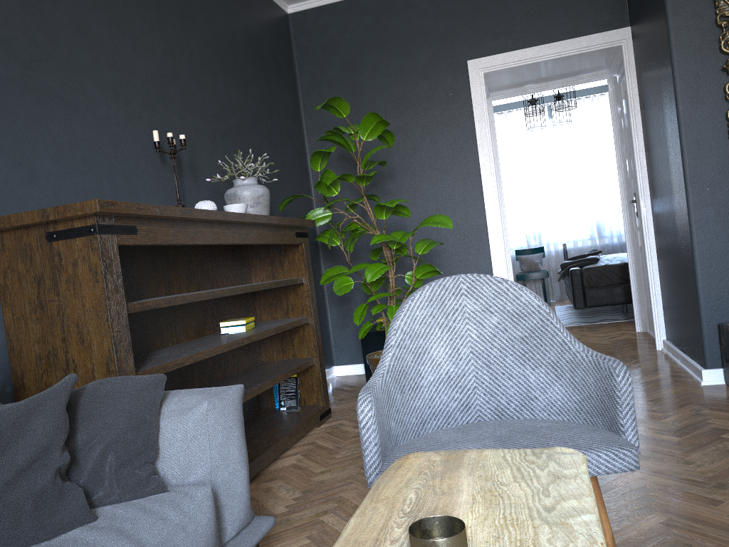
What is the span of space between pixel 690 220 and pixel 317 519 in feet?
8.25

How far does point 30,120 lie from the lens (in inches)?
90.3

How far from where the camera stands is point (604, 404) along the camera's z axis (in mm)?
1524

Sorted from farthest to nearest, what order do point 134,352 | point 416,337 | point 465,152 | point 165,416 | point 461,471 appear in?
point 465,152
point 134,352
point 416,337
point 165,416
point 461,471

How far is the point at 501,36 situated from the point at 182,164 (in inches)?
106

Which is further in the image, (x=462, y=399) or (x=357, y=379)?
(x=357, y=379)

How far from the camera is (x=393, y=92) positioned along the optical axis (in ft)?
16.1

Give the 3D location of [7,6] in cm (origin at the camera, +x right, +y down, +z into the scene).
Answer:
(-127, -99, 225)

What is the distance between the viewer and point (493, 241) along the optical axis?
15.5ft

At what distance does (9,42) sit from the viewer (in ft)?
7.36

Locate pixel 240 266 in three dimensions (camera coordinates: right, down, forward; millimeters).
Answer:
(-721, -102, 3664)

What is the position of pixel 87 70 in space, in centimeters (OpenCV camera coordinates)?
(-116, -89, 263)

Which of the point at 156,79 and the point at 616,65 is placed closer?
the point at 156,79

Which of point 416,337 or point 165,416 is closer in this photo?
point 165,416

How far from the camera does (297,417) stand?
3.45 meters

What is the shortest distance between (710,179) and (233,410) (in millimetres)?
2878

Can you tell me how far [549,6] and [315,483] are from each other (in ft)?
12.3

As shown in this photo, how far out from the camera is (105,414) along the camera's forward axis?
1.47 metres

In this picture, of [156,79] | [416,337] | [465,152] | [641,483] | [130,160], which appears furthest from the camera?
[465,152]

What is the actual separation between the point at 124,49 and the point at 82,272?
141cm

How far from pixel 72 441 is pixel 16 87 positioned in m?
1.46

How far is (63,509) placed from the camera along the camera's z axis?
127 cm

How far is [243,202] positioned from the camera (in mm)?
3268
